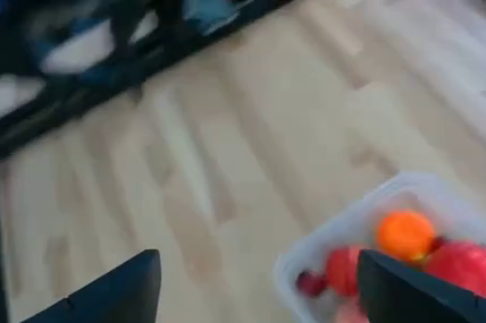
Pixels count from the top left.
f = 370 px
**For alignment with the red fruit @ (461,262), what lateral step should the arm take? A rough figure will do.**
right: 16 cm

**how far in front of the tool tip is the red fruit @ (461,262), along the approach
A rough figure will do.**
14 cm

